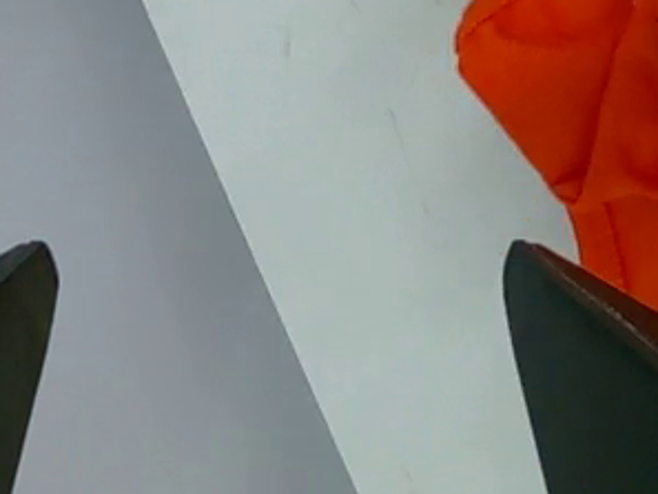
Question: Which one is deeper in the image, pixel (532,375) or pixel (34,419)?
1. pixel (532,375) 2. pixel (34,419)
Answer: 2. pixel (34,419)

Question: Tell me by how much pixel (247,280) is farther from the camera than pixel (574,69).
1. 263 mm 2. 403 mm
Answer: 1. 263 mm

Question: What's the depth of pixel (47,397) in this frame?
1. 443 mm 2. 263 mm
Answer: 1. 443 mm

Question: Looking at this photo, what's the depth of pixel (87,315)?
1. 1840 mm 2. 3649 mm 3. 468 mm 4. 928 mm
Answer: 3. 468 mm

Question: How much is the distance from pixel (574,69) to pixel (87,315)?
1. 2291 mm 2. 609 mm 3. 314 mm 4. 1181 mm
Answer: 3. 314 mm

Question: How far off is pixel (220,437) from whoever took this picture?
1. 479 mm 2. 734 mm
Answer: 1. 479 mm

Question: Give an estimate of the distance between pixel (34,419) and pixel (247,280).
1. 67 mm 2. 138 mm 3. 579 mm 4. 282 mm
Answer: 2. 138 mm

